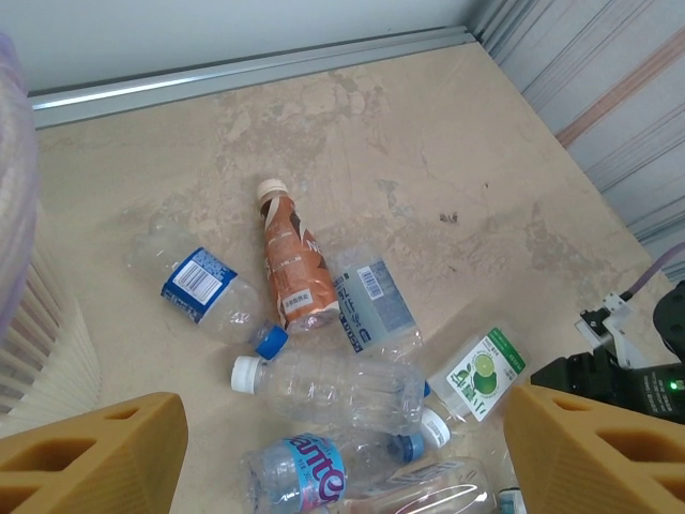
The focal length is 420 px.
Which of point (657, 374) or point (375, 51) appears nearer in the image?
point (657, 374)

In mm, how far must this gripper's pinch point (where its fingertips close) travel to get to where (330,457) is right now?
251

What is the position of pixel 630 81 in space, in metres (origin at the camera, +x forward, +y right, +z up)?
(0.657, 0.466, 0.274)

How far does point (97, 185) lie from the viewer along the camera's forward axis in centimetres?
41.2

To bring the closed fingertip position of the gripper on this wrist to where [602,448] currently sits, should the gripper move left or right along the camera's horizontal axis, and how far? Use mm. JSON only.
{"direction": "right", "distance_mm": 40}

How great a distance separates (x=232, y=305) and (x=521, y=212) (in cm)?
44.6

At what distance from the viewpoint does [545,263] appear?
0.58 meters

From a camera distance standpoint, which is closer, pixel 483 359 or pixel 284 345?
pixel 284 345

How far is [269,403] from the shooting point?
360 mm

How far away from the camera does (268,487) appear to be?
0.967ft

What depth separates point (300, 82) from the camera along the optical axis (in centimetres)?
56.4

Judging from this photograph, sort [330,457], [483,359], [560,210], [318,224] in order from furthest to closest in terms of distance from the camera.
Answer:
1. [560,210]
2. [318,224]
3. [483,359]
4. [330,457]

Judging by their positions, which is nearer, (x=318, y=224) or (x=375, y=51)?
(x=318, y=224)

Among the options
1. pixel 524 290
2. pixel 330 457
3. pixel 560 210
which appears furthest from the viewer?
pixel 560 210

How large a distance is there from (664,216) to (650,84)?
0.709 ft

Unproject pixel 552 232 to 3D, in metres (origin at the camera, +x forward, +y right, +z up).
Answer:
(0.609, 0.315, 0.031)

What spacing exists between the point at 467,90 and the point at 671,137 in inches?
12.66

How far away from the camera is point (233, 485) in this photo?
343mm

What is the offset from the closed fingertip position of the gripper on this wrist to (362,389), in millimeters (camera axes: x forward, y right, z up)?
(252, 19, -77)

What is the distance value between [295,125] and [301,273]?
0.23 metres

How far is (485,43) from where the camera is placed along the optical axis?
2.684 feet

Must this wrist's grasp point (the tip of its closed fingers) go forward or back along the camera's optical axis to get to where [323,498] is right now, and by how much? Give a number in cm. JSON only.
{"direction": "forward", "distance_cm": 20.5}

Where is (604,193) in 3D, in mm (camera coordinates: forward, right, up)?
(751, 483, 111)

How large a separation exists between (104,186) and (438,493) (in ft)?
1.37

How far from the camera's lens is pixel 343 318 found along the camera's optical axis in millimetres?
418

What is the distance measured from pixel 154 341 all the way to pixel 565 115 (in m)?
0.77

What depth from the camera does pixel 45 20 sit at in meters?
0.43
